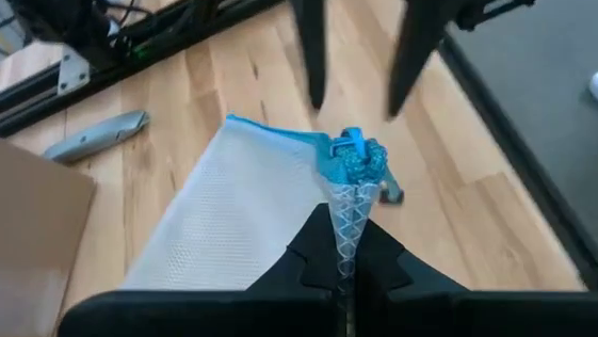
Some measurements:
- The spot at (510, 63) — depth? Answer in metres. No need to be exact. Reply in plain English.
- Seen from the camera, the spot at (510, 63) lies at a depth of 1.04 metres.
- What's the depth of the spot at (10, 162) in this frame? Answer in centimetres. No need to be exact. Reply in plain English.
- Seen from the camera, the spot at (10, 162) lies at a depth of 32 centimetres.
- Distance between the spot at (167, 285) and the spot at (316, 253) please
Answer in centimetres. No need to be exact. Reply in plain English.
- The spot at (167, 285) and the spot at (316, 253) are 29 centimetres apart.
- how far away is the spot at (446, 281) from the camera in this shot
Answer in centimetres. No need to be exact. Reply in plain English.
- From the viewpoint of this photo, the spot at (446, 281) is 6 centimetres away.
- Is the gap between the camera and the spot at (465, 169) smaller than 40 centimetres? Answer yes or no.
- yes
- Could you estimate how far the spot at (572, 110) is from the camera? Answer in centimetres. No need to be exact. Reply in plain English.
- The spot at (572, 110) appears at a camera distance of 92 centimetres.
